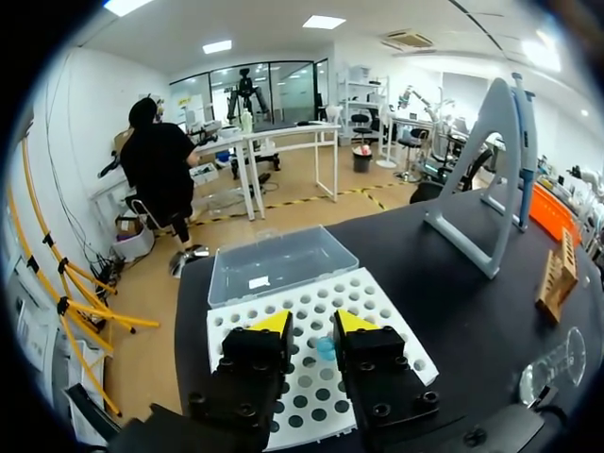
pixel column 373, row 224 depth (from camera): 31.8 cm
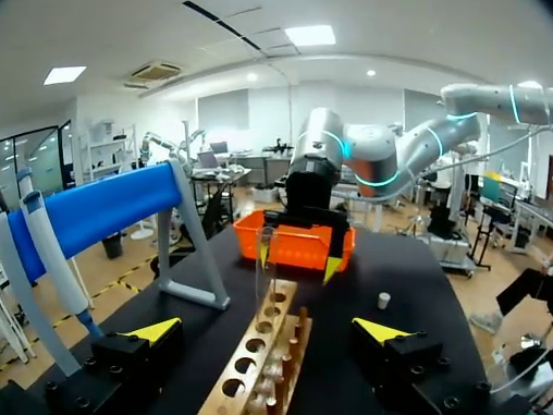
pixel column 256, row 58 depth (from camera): 342.5 cm
